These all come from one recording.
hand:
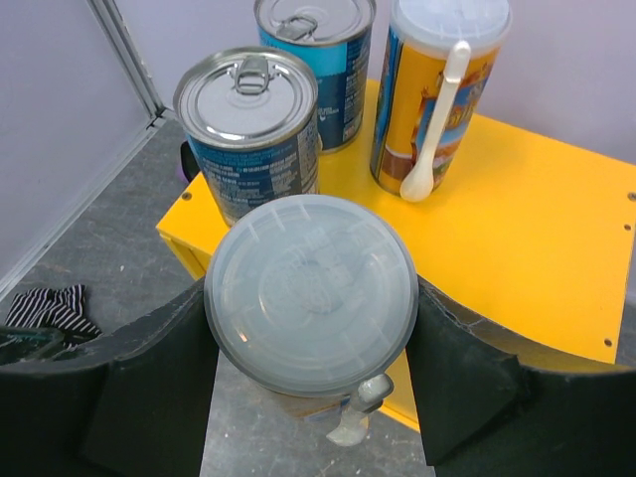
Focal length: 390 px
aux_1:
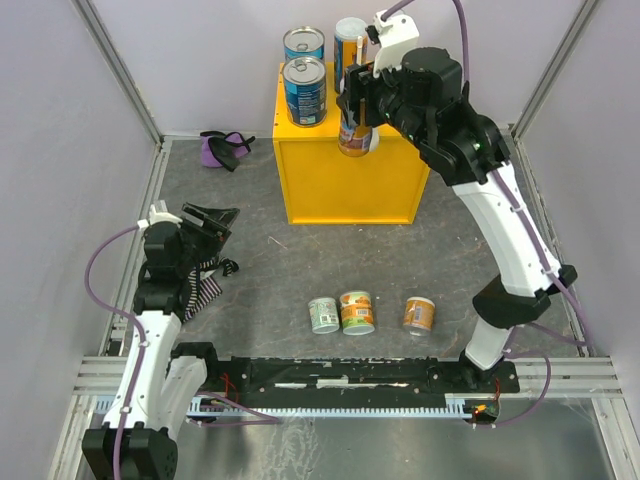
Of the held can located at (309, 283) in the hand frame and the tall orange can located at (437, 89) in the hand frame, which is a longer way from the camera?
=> The tall orange can
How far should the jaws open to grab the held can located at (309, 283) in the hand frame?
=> 2.5 in
